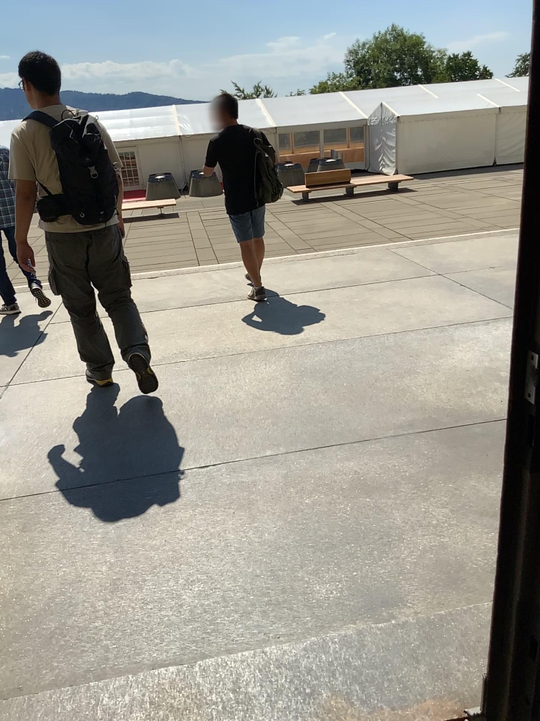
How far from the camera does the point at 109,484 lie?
102 inches

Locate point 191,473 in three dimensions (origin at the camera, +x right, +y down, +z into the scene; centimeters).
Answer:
(-34, 53, 261)

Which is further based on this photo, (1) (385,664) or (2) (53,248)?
(2) (53,248)

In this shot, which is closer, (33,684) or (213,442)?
(33,684)

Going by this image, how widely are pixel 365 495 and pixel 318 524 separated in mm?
257

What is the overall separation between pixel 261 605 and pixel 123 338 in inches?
76.8

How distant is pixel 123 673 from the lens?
1650 millimetres

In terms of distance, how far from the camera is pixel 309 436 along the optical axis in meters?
2.85

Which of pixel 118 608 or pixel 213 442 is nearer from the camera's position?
pixel 118 608

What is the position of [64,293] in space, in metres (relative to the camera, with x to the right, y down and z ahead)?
(-1.15, -0.34, 3.36)

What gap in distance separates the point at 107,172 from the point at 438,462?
83.1 inches

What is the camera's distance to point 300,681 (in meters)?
1.58

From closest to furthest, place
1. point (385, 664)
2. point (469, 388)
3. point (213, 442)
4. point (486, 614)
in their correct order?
point (385, 664) → point (486, 614) → point (213, 442) → point (469, 388)

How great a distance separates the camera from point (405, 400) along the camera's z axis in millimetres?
3105

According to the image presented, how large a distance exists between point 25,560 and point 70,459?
75cm

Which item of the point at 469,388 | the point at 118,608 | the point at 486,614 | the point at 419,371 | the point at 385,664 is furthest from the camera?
the point at 419,371

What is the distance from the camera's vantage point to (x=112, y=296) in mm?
3375

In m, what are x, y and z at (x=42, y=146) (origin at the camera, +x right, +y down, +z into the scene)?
(-1.15, -1.04, 3.02)

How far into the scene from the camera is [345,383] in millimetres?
3410

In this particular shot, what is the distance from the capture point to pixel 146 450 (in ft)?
9.30

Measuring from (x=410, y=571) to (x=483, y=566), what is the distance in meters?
0.23

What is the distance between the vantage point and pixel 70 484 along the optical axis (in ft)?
8.59

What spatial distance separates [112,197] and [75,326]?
2.72 feet
